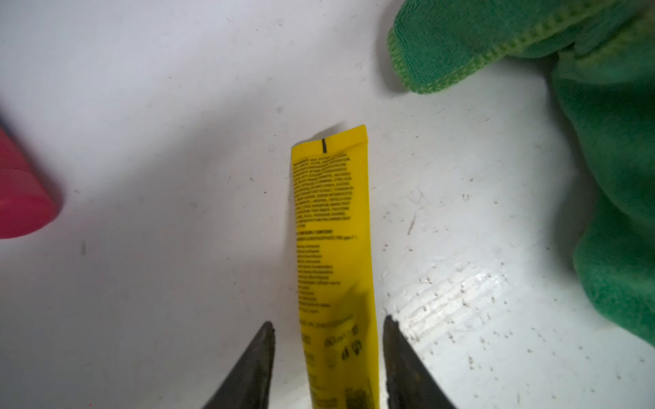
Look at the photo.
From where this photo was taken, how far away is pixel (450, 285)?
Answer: 11.5 cm
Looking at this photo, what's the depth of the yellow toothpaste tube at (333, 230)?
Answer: 10.1 cm
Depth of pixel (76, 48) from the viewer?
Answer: 14.3 cm
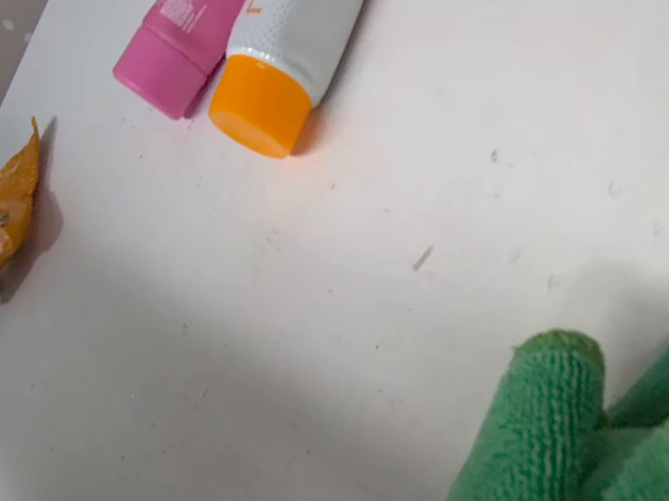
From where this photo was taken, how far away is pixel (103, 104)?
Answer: 34.8 cm
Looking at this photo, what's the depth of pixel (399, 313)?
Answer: 14.6 cm
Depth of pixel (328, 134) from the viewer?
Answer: 19.0 cm
